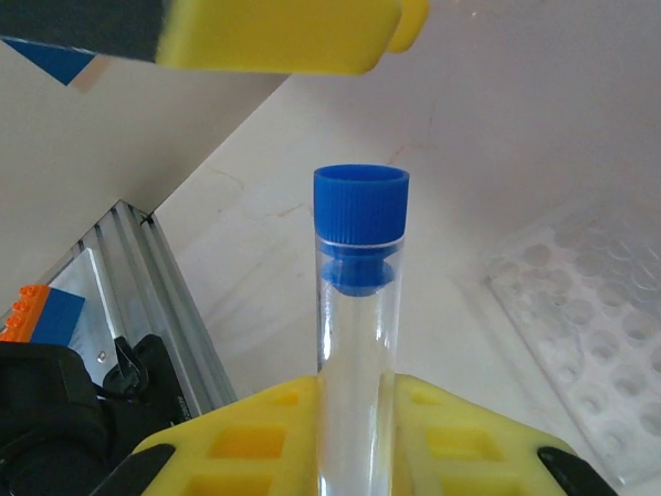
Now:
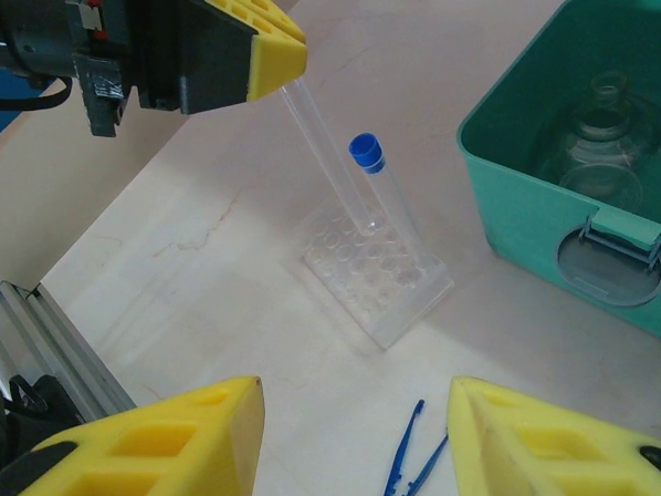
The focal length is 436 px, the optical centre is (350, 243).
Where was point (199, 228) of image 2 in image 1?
hidden
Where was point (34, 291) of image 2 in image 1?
[149, 218]
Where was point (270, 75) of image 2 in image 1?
moved
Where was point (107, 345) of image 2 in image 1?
[217, 319]
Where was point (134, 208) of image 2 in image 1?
[261, 143]
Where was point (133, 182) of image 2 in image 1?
[263, 106]
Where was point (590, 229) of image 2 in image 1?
out of view
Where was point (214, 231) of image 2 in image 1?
hidden
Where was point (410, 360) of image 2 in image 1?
out of view
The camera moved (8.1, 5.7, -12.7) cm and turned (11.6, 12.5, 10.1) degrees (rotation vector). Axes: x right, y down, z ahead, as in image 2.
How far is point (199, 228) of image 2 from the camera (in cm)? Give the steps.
Match in image 1: hidden, so can't triangulate
Depth ≈ 49.4 cm
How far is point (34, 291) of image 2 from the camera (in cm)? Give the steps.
Match in image 1: (149, 218)
Lens distortion: small
Corrected for the turn = (149, 218) rotated by (-11.6, -12.5, -10.1) degrees = (20, 361)
Parallax in y = 361 - 291 = 70 px
Pixels from centre = 361 - 243 = 118 px
Depth = (focal length · move down - pixels from centre · move ahead) / parallax = (436 · 5.7 - 118 · (-12.7)) / 70 = (2485.2 - (-1498.6)) / 70 = 3983.8 / 70 = 56.9 cm
